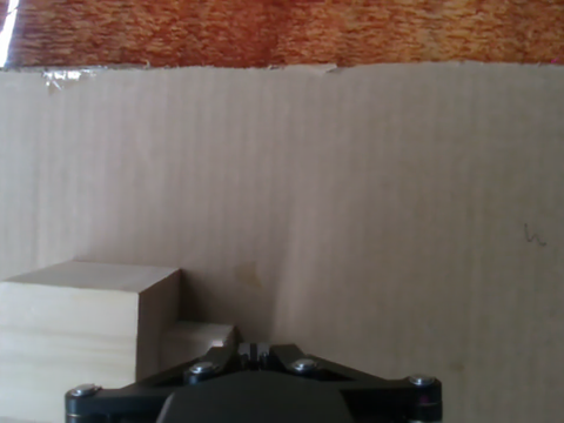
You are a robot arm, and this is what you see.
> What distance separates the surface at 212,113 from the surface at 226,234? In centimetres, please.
6.2 cm
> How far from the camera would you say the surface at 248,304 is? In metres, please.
0.266 m
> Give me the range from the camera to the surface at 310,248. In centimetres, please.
26.2 cm
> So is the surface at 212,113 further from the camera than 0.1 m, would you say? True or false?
True
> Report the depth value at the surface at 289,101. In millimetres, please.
263 mm
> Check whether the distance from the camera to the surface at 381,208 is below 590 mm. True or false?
True
